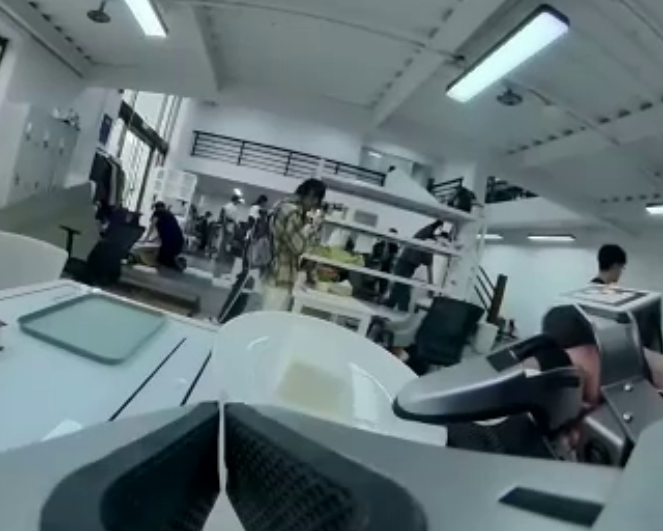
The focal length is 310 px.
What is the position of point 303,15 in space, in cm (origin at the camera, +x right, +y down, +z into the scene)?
(-8.8, -197.1, 212.1)

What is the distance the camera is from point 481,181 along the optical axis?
4.21 m

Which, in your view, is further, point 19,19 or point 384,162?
point 384,162

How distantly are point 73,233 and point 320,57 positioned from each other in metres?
3.00

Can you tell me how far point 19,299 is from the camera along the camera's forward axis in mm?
490

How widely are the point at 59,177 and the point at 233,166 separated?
9.736 feet

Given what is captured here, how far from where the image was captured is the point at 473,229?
4075 millimetres

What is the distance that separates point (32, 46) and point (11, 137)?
1200mm

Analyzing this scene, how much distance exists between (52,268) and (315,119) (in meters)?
3.50

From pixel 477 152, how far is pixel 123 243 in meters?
4.43

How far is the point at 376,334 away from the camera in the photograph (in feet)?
8.81

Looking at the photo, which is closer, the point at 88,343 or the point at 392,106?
the point at 88,343

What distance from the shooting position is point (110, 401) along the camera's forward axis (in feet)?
1.20

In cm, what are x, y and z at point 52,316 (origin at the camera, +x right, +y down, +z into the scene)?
(-59.6, 12.4, 50.2)

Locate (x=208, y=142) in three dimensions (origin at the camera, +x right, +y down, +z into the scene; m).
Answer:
(-2.060, -2.204, 4.961)

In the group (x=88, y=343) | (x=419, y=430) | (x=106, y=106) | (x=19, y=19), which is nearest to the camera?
(x=419, y=430)

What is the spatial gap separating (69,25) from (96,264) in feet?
9.09

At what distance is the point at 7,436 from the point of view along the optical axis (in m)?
0.20

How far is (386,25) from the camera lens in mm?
2263

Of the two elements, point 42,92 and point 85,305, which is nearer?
point 85,305

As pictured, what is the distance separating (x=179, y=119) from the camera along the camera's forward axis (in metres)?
4.77

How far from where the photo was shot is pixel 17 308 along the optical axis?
45.3 centimetres

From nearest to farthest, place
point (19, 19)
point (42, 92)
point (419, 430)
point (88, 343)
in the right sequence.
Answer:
1. point (419, 430)
2. point (88, 343)
3. point (19, 19)
4. point (42, 92)
